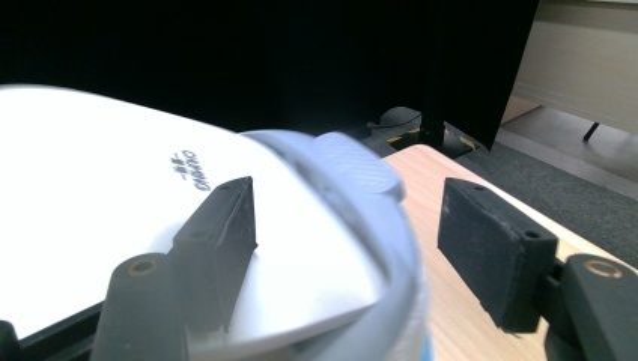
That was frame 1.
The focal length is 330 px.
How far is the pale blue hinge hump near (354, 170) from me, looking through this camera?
18 centimeters
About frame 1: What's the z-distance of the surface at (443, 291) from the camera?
39 centimeters
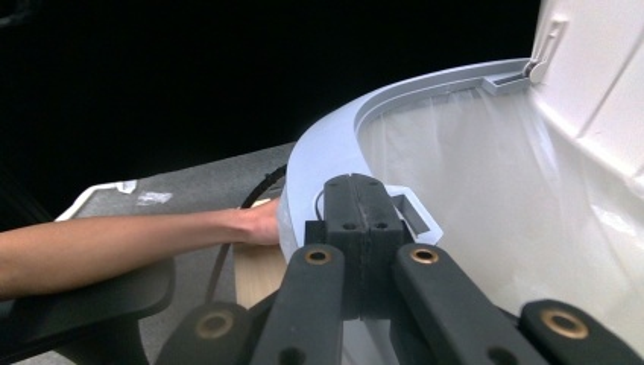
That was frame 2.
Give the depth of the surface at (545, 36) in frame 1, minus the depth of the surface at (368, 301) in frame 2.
130 centimeters
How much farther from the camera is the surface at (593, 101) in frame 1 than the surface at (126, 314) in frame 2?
99 centimeters
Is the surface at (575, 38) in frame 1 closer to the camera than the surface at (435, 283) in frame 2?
no
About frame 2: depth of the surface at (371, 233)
8 centimeters
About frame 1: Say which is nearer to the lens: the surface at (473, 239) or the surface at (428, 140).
the surface at (473, 239)
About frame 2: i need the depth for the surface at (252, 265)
43 centimeters
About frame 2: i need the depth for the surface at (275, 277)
41 centimeters
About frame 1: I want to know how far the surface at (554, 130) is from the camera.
178 centimeters
